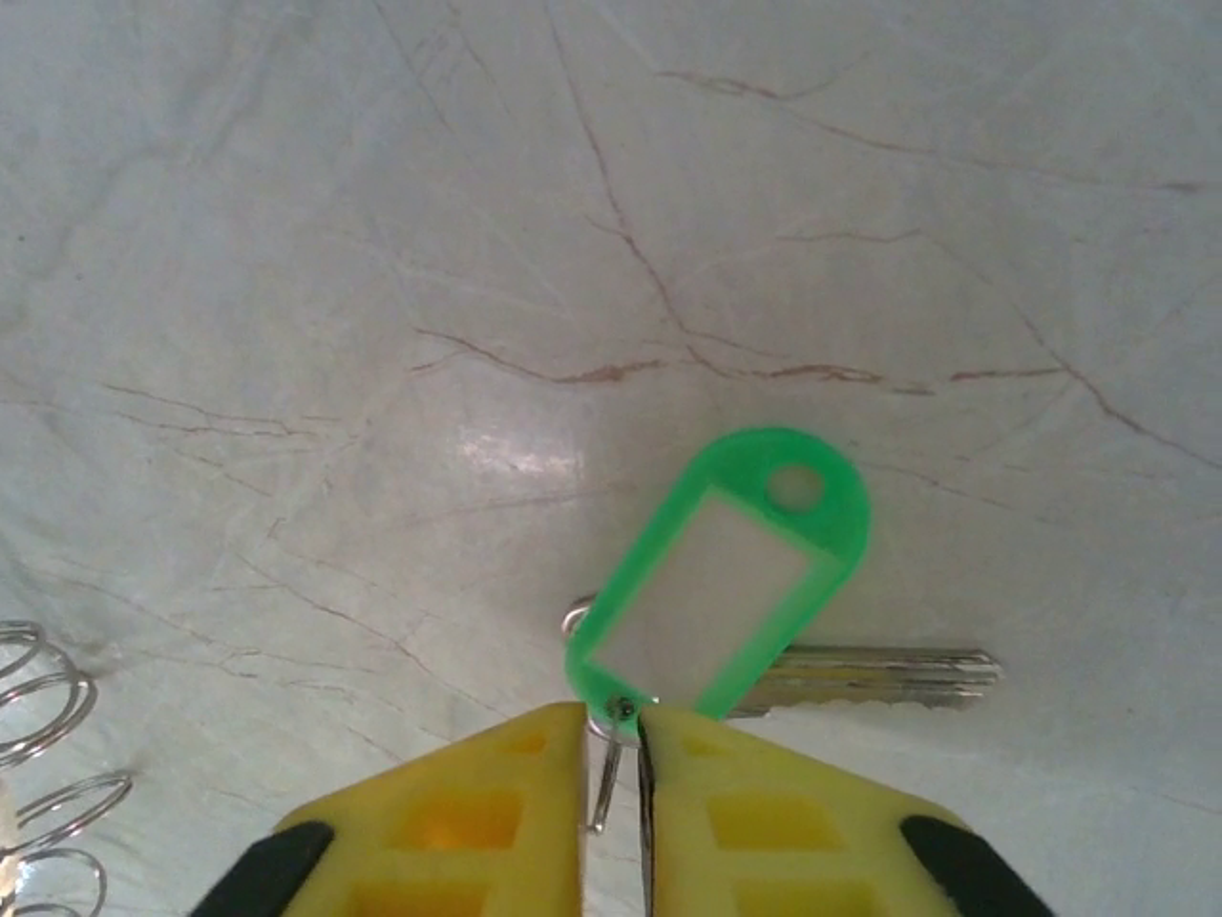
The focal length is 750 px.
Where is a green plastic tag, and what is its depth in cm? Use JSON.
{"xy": [757, 535], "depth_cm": 8.6}
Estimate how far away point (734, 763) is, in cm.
7.4
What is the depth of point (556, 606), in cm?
10.2
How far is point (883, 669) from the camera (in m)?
0.091
